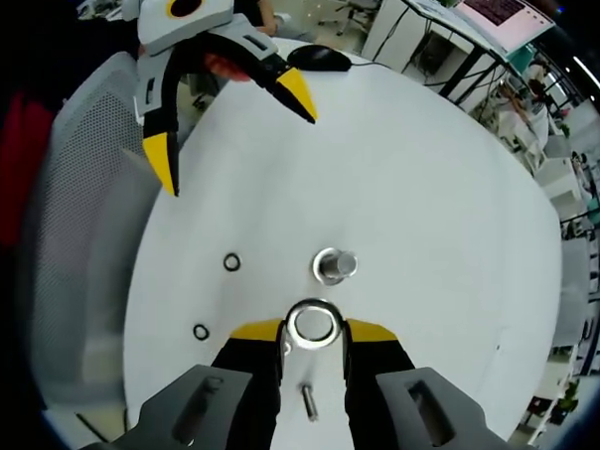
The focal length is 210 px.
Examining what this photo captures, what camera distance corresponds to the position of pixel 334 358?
19.2 centimetres

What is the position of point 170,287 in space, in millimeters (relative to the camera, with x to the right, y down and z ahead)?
(-142, 67, 192)

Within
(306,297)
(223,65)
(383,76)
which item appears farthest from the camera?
(383,76)

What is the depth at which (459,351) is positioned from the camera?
202 mm

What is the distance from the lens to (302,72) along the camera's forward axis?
0.281m

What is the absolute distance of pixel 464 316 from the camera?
0.215 m

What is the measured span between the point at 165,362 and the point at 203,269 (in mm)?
129

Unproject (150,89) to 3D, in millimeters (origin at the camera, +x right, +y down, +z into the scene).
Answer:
(-113, -102, 104)

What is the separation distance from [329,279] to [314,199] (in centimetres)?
8.8

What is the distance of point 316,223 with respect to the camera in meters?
0.224

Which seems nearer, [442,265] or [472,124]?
[442,265]

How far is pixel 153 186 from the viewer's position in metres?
0.226

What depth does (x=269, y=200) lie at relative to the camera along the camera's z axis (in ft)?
0.739

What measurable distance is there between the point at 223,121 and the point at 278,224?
160 mm

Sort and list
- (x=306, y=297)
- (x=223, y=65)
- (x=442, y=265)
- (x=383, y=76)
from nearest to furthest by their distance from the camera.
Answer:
(x=223, y=65)
(x=306, y=297)
(x=442, y=265)
(x=383, y=76)

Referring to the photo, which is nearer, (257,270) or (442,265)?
(257,270)

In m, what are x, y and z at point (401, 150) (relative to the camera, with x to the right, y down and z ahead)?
(0.143, -0.106, 0.261)

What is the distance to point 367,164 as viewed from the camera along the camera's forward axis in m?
0.248

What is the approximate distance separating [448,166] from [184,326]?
1.391 feet

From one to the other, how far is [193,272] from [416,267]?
255 millimetres

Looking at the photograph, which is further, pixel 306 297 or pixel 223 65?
pixel 306 297

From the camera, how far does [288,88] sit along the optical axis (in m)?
0.140

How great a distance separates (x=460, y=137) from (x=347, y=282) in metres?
0.353
